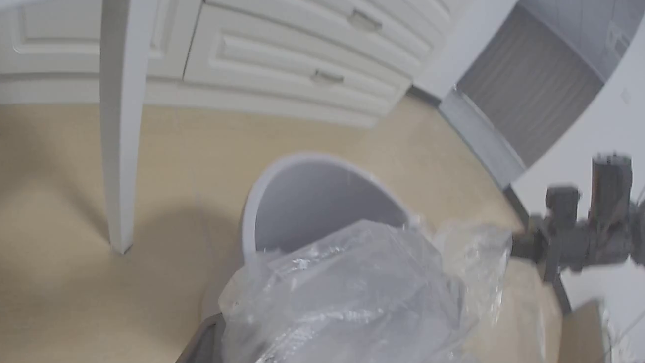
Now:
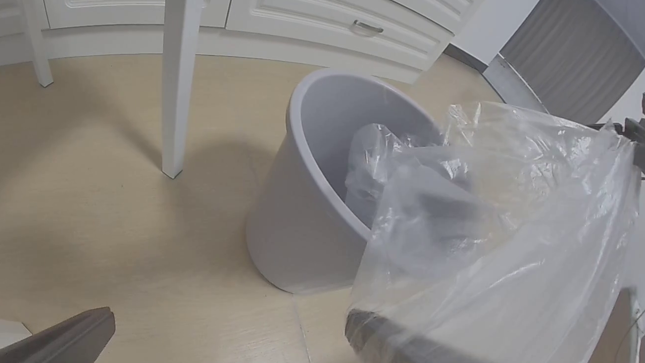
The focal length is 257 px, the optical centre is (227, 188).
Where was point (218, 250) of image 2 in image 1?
[171, 334]
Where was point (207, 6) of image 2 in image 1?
[164, 56]
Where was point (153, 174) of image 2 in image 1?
[101, 248]
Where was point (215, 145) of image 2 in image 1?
[168, 213]
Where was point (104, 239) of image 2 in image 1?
[49, 325]
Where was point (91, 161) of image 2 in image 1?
[33, 232]
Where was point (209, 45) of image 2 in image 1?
[167, 96]
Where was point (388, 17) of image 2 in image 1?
[350, 66]
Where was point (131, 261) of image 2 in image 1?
[79, 349]
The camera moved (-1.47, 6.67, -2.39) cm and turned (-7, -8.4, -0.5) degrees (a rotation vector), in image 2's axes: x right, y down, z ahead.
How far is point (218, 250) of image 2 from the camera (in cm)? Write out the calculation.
In image 1: (171, 334)
Lens distortion: too large to triangulate
Depth ≈ 37.1 cm
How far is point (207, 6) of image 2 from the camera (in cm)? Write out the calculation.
In image 1: (164, 56)
Lens distortion: too large to triangulate
Depth ≈ 49.5 cm
